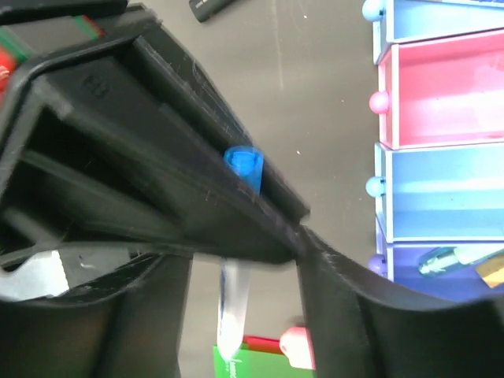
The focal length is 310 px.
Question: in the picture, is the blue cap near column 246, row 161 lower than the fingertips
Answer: no

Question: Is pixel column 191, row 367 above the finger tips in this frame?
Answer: no

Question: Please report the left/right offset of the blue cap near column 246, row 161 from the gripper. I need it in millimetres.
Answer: 2 mm to the right

